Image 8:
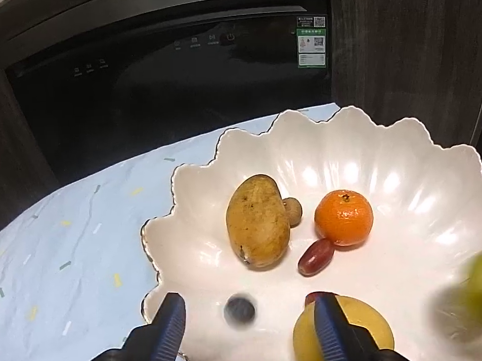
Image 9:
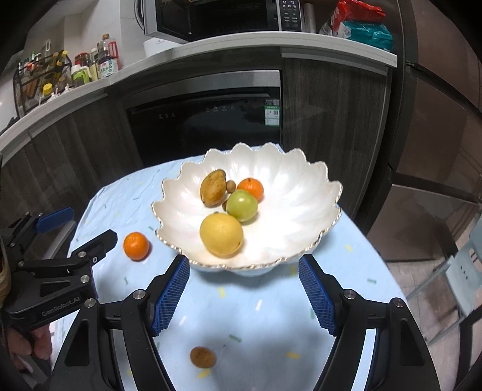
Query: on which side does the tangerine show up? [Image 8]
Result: right
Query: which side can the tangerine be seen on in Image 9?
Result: left
